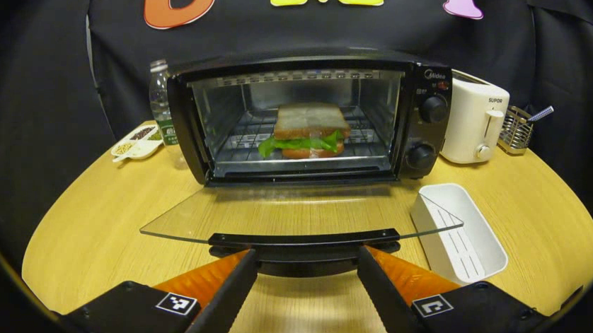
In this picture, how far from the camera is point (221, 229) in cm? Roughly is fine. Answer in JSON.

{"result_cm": 25}

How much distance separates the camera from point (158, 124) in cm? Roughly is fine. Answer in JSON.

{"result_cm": 31}

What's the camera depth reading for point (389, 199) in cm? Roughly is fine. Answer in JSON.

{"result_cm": 27}

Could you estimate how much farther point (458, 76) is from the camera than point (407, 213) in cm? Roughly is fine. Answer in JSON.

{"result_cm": 6}

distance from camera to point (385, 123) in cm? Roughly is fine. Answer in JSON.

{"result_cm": 27}

